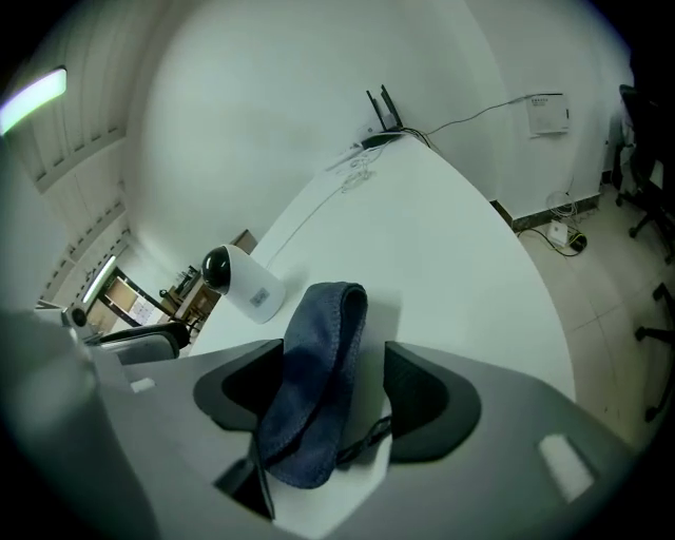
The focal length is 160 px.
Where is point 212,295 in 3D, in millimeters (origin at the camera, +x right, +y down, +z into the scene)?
(-2028, 469, 2180)

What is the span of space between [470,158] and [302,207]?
87.1 centimetres

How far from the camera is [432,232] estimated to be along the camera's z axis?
0.459 ft

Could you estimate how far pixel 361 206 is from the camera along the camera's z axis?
27.2 cm

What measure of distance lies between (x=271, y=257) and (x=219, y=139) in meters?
1.217

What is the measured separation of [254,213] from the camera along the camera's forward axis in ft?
4.181

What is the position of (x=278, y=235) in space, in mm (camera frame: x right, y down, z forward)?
(-172, -92, 449)

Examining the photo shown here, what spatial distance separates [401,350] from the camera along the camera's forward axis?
8.6 centimetres

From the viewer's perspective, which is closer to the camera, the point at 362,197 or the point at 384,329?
the point at 384,329

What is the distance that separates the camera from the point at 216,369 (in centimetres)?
5.5

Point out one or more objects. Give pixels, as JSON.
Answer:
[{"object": "cloth", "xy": [315, 369]}]

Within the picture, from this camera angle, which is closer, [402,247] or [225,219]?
[402,247]

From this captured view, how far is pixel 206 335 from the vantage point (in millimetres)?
290

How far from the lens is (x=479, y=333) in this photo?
0.069 meters

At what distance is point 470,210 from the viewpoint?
0.127 metres

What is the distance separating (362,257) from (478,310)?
121mm

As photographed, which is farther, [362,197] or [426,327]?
[362,197]

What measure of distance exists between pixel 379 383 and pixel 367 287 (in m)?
0.079
